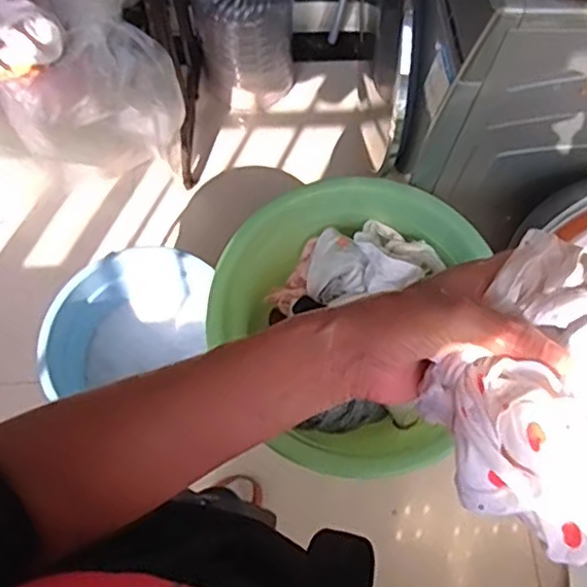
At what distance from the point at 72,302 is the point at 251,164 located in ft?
1.993

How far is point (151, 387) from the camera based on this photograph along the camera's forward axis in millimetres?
361

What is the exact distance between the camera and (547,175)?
104.5cm

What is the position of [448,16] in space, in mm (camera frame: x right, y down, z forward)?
(201, -358, 789)

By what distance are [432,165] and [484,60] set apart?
27.1cm

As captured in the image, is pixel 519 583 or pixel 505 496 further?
pixel 519 583

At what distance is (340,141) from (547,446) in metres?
1.361

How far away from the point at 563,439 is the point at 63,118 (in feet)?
3.611

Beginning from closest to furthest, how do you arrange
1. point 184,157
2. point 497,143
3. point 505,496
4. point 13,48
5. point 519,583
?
point 505,496 → point 497,143 → point 13,48 → point 519,583 → point 184,157

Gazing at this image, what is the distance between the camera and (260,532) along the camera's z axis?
41.6cm

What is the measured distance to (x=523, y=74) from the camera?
777mm

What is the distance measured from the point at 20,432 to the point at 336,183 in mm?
783

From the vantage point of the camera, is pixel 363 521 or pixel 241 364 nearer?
pixel 241 364

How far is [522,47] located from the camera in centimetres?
72.3

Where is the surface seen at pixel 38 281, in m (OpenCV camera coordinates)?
(-0.592, -0.034, 1.532)

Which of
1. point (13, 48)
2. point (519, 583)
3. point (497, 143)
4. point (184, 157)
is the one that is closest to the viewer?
point (497, 143)

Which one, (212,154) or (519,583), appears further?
(212,154)

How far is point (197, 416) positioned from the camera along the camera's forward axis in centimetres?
35.8

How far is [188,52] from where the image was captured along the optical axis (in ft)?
4.918

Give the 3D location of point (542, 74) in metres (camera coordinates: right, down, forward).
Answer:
(0.315, -0.277, 0.777)

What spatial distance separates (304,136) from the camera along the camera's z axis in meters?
1.618

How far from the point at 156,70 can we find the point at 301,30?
0.645m

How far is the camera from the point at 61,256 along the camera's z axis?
153.0 centimetres
